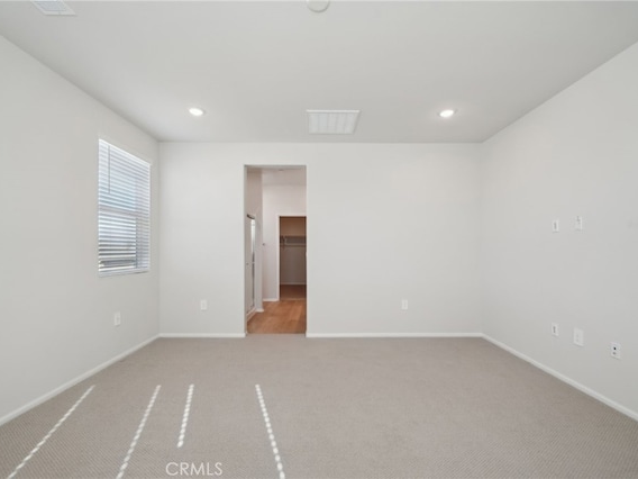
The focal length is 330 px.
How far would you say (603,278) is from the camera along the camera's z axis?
2.39 meters

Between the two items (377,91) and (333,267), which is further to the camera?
(333,267)

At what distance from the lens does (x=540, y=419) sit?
2115mm

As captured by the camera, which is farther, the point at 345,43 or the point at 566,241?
the point at 566,241

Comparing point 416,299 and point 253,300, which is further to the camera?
point 253,300

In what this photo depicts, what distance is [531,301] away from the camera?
3.21 meters

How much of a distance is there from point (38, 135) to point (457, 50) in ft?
9.78

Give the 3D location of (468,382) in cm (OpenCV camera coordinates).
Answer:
(124, 119, 273)

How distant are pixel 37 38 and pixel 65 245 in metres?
1.43

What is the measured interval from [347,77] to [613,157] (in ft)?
6.59

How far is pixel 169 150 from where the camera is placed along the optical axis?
13.9 ft

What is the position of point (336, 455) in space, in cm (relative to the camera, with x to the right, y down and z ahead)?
(10, 116, 179)

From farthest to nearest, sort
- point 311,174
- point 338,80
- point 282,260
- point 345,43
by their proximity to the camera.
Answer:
point 282,260 → point 311,174 → point 338,80 → point 345,43

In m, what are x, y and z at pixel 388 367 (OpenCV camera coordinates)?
(0.65, 1.20, 3.12)

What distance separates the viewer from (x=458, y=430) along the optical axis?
2016 millimetres

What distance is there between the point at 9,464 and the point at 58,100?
242 centimetres

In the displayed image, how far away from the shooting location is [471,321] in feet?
13.8

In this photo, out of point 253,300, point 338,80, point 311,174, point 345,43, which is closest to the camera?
point 345,43

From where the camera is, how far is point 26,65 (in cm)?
233

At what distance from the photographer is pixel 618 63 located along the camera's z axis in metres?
2.26

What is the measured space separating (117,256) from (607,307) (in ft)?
14.0

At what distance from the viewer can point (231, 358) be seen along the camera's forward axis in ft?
11.2

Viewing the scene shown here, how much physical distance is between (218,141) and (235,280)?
5.76 feet
